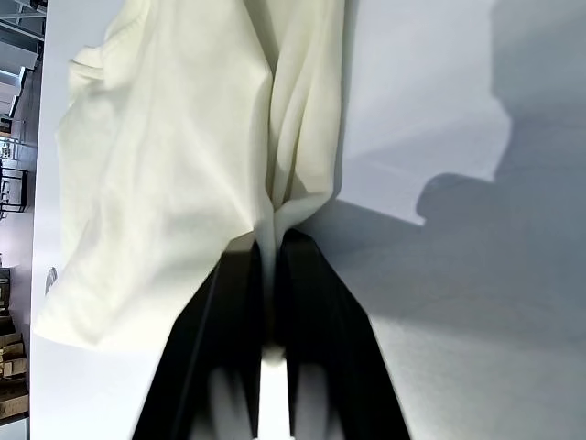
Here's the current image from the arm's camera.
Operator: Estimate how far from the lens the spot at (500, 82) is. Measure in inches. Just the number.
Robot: 2.7
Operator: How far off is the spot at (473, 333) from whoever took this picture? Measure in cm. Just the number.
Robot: 7.1
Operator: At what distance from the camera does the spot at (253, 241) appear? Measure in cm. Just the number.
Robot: 7.7
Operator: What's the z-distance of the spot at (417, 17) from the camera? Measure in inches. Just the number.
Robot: 3.2
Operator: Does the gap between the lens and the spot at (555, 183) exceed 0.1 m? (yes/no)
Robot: No
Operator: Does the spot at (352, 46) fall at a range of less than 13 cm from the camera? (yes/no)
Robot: Yes
